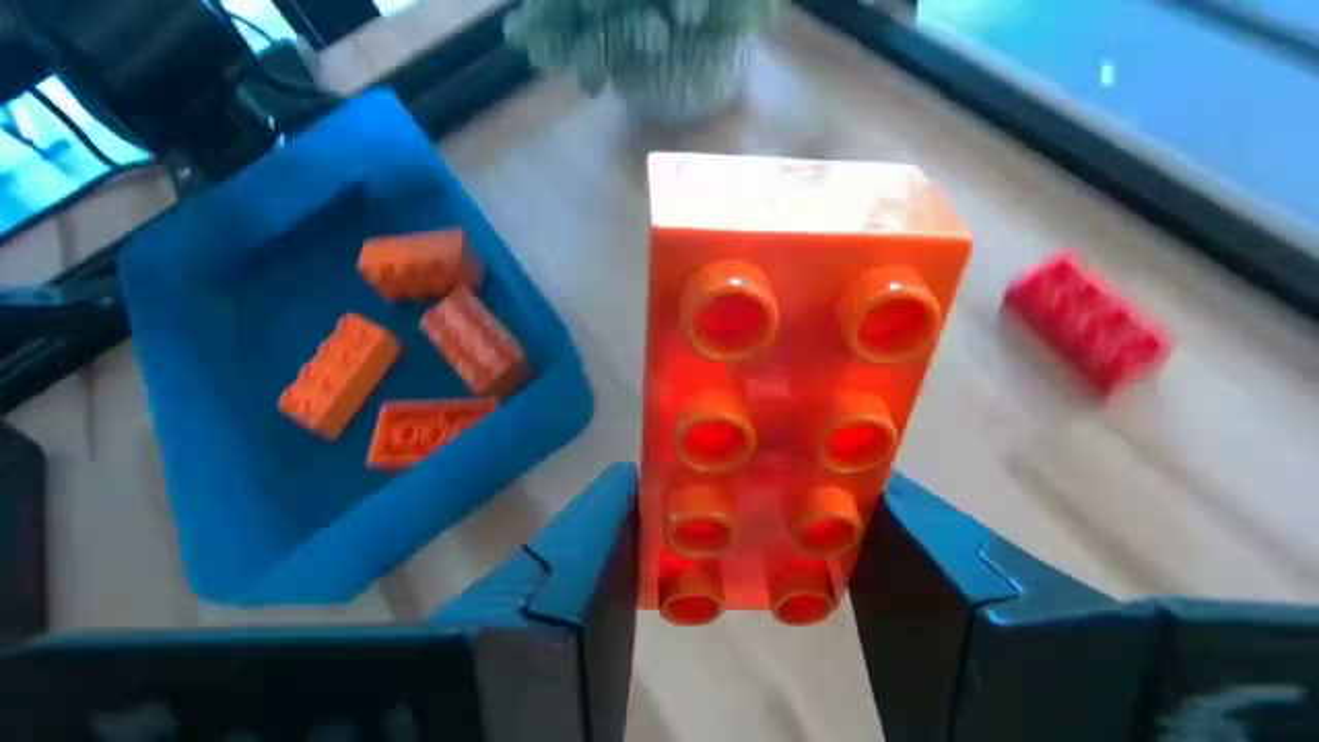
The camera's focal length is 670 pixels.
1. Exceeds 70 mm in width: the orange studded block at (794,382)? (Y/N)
N
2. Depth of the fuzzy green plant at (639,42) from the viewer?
From the viewpoint of this photo, the fuzzy green plant at (639,42) is 335 mm away.
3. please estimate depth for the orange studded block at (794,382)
The depth of the orange studded block at (794,382) is 77 mm.
